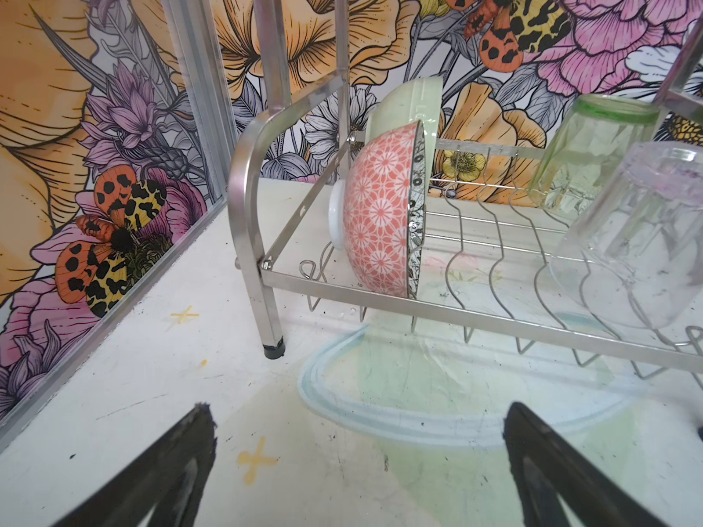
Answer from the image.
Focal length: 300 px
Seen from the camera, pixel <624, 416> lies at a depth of 20.4 centimetres.
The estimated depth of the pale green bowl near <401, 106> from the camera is 24.7 centimetres.
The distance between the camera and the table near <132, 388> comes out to 21.7 centimetres.
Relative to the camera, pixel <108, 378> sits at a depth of 22.1 centimetres.
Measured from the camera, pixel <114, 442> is 19.2 centimetres away.
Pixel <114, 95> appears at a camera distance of 29.4 centimetres.
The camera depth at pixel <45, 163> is 24.6 centimetres.
